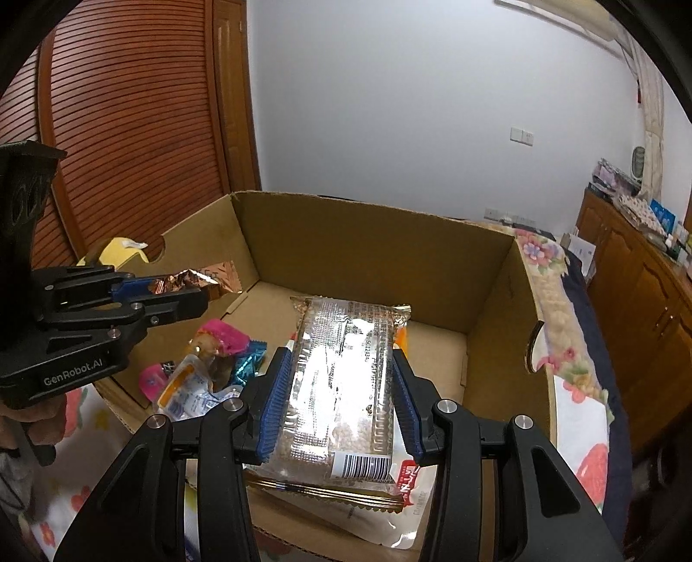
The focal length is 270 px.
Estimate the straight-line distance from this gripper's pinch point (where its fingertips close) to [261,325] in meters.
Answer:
0.181

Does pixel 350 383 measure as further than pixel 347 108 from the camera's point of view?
No

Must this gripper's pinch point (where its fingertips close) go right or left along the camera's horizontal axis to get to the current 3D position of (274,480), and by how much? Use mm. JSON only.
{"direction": "left", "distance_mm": 25}

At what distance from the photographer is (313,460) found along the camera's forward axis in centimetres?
8.1

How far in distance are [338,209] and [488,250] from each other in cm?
14.3

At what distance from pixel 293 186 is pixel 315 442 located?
2202 mm

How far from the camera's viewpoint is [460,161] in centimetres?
150.2

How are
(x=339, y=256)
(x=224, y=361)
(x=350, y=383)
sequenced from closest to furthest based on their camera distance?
(x=350, y=383) → (x=224, y=361) → (x=339, y=256)

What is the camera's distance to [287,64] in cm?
140.2

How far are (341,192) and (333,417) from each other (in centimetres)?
202.1

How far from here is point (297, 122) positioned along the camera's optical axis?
5.581 ft

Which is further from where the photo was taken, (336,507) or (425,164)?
(425,164)

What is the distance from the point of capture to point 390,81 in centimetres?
131.4

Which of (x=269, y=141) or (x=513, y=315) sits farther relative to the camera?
(x=269, y=141)

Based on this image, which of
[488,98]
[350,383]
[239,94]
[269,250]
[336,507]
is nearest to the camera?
[350,383]

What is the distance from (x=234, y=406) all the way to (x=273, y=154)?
7.264ft

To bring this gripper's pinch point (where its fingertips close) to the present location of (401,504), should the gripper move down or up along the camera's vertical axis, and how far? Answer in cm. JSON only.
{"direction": "down", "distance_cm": 5.0}

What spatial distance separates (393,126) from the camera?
1.516m

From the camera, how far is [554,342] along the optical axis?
1.768ft

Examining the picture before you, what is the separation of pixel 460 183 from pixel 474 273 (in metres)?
1.691

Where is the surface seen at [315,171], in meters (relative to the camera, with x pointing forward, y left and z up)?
(1.920, 0.178, 0.881)

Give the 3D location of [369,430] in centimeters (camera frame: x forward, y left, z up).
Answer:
(8.9, -1.1, -5.4)

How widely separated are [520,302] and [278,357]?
155 millimetres

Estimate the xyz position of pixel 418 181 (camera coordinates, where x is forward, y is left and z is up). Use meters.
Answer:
(1.704, -0.555, 0.728)

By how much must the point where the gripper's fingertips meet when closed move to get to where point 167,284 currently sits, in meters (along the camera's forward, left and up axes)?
(0.018, 0.113, 0.037)

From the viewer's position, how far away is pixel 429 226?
21.8 centimetres

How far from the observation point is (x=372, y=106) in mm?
1472
